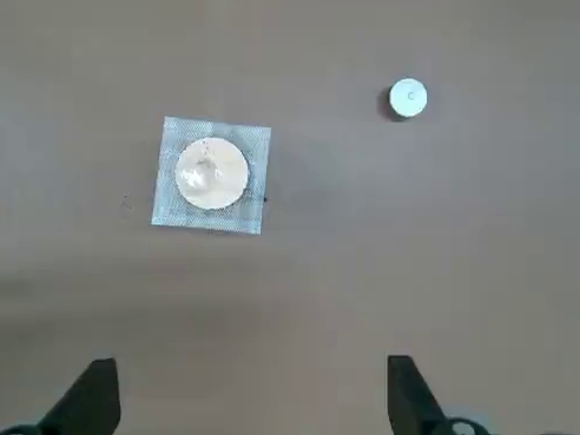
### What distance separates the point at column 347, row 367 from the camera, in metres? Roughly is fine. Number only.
0.67

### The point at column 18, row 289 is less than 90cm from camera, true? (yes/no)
Yes.

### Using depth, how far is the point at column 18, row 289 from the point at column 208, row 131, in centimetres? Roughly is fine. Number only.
38

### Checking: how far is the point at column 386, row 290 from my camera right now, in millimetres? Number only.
670

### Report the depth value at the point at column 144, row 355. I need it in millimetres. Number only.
664

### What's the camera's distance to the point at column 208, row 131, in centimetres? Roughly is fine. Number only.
53

